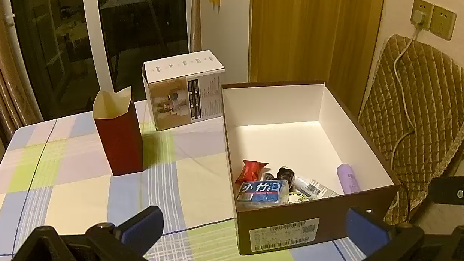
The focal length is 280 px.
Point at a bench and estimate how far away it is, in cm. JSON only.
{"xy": [74, 187], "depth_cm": 49.0}
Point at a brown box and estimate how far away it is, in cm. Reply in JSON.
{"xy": [336, 221], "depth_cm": 39.1}
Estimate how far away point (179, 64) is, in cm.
63.6
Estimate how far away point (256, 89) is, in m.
0.607
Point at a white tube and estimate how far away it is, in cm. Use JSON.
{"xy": [314, 189], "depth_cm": 48.7}
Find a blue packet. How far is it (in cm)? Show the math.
Location: (261, 193)
Opposite edges: (237, 196), (289, 191)
Size in the image = √((289 − 237)² + (196 − 191)²) = 52 px
True size ≈ 8.7 cm
Distance from the camera = focal length × true size / size in the image = 280 × 8.7 / 52 = 46.8 cm
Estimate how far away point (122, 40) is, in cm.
164.6
